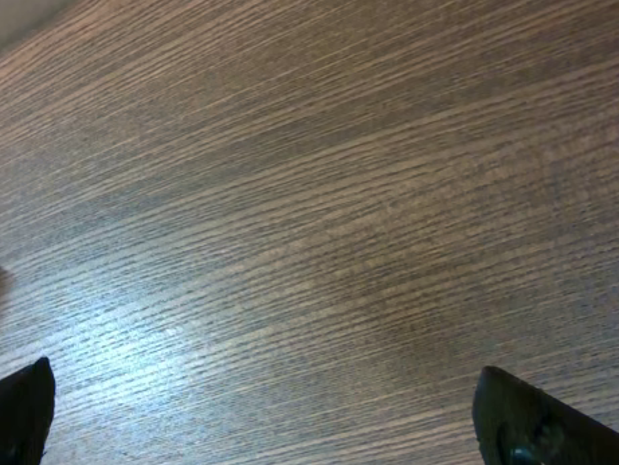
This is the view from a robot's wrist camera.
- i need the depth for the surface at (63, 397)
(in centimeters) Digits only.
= 17.9
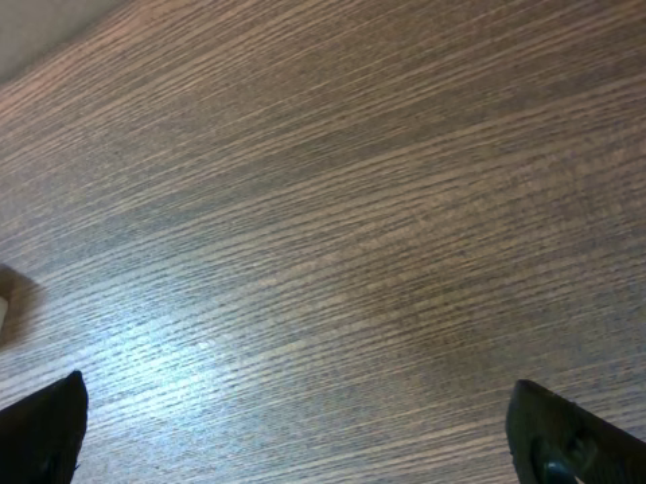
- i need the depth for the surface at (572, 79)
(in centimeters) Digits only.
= 15.1
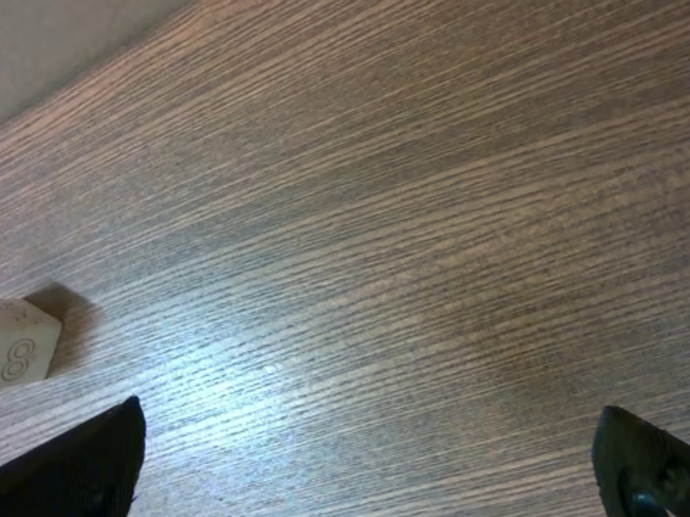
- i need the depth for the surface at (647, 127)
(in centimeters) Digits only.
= 14.2
